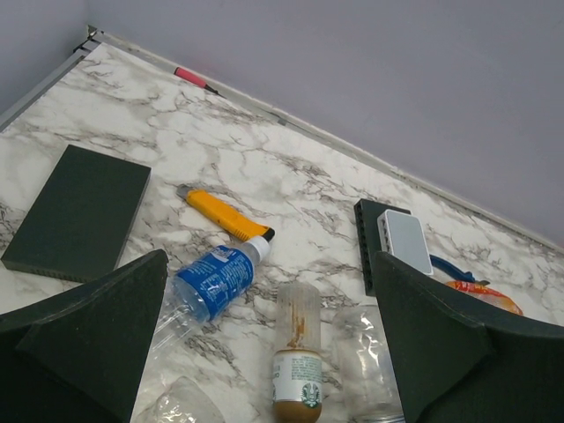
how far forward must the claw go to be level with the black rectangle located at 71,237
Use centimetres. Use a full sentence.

Moving straight along its axis, the tool tip reaches the level of the black rectangle located at 71,237 after 13.5cm.

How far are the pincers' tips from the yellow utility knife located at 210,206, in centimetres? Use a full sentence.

From the end effector fingertips to the yellow utility knife located at 210,206 it is 32.4cm.

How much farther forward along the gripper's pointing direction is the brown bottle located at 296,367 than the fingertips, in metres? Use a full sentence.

The along-axis distance from the fingertips to the brown bottle located at 296,367 works out to 0.027m.

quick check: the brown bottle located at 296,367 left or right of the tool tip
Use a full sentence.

Relative to the gripper, the brown bottle located at 296,367 is on the right.

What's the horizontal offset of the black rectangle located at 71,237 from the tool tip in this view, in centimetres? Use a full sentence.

The lateral shift required before the jaws line up with the black rectangle located at 71,237 is 22.0cm left.

